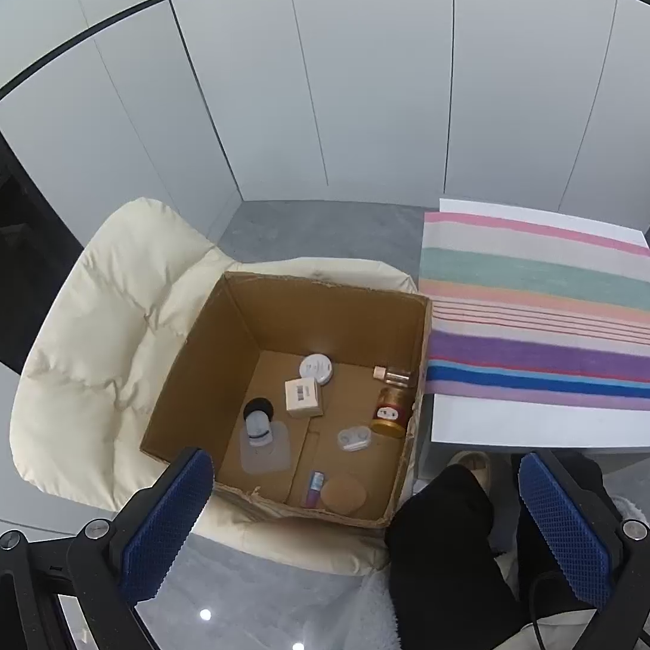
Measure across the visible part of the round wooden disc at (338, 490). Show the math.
Actual size ≈ 6.4 cm
Edge pixels: (327, 479), (357, 509)
Apparent size = √((357 − 327)² + (509 − 479)²) = 42 px
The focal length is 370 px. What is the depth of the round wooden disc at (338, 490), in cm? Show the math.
Distance from the camera = focal length × actual size / apparent size = 370 × 6.4 / 42 = 56.4 cm
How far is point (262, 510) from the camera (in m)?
0.459
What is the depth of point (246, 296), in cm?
52.4
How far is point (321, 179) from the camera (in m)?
1.384
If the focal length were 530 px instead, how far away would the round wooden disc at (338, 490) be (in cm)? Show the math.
Distance from the camera = focal length × actual size / apparent size = 530 × 6.4 / 42 = 80.8 cm
